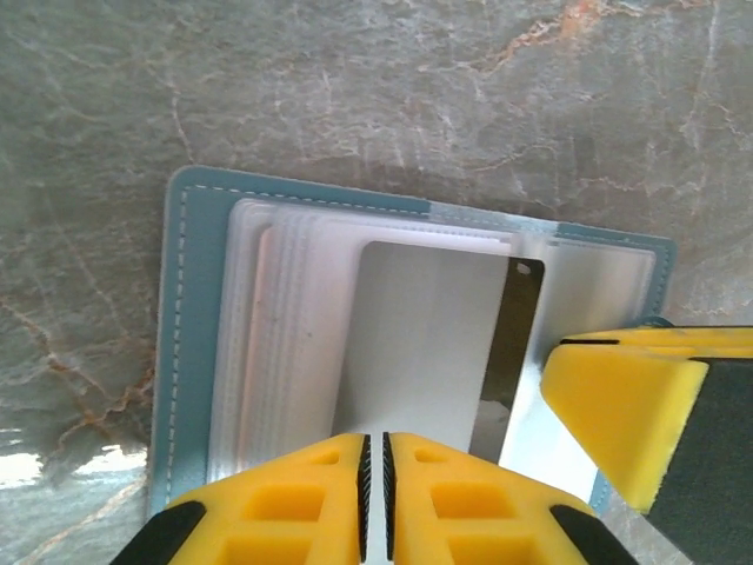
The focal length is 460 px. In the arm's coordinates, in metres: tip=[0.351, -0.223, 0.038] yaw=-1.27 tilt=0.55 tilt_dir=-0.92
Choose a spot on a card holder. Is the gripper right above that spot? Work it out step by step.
Card holder: at (190, 354)
Spot straight below the gripper: (333, 408)
Error right in the picture ~ -0.030 m
Error up in the picture ~ 0.020 m
Picture right, in the arm's axes = (cos(yaw), sin(yaw)) = (cos(-1.27), sin(-1.27)) = (0.296, -0.955)
Picture up, in the arm's axes = (-sin(yaw), cos(yaw)) = (0.955, 0.296)
Move = error right * picture right + error up * picture up = -0.030 * (0.296, -0.955) + 0.020 * (0.955, 0.296) = (0.010, 0.035) m
Target = tip + move = (0.351, -0.223) + (0.010, 0.035) = (0.361, -0.188) m
Length of the move = sqrt(0.010**2 + 0.035**2) = 0.036 m
Lined up (within 0.02 m)? 0.036 >= 0.02, so no
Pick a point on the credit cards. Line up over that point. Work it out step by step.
Credit cards: at (418, 341)
Spot straight below the gripper: (333, 408)
Error right in the picture ~ 0.024 m
Error up in the picture ~ 0.011 m
Picture right, in the arm's axes = (cos(yaw), sin(yaw)) = (cos(-1.27), sin(-1.27)) = (0.296, -0.955)
Picture up, in the arm's axes = (-sin(yaw), cos(yaw)) = (0.955, 0.296)
Move = error right * picture right + error up * picture up = 0.024 * (0.296, -0.955) + 0.011 * (0.955, 0.296) = (0.018, -0.020) m
Target = tip + move = (0.351, -0.223) + (0.018, -0.020) = (0.369, -0.243) m
Length of the move = sqrt(0.018**2 + (-0.020)**2) = 0.027 m
Lined up already (within 0.02 m)? 0.027 >= 0.02, so no
